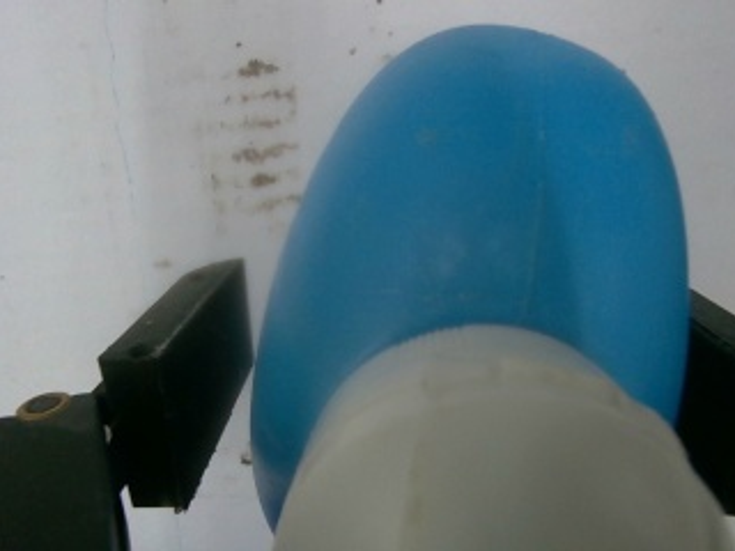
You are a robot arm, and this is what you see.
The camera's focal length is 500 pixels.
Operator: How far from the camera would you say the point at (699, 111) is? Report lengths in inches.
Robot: Approx. 7.8 in.
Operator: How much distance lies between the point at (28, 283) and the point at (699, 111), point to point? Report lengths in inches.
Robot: Approx. 11.8 in.
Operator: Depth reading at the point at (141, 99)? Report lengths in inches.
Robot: Approx. 8.3 in.
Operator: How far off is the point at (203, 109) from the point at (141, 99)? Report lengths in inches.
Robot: Approx. 1.1 in.
